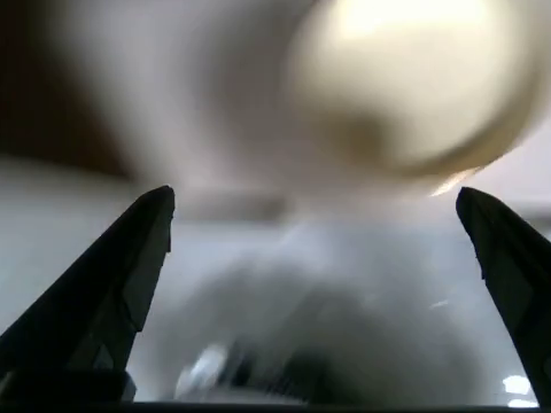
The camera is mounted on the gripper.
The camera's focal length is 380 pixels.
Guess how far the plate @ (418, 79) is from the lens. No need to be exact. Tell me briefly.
9 in from the camera.

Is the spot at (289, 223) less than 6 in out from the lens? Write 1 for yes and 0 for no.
0

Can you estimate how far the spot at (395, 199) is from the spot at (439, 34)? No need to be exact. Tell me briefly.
Looks like 4 in.

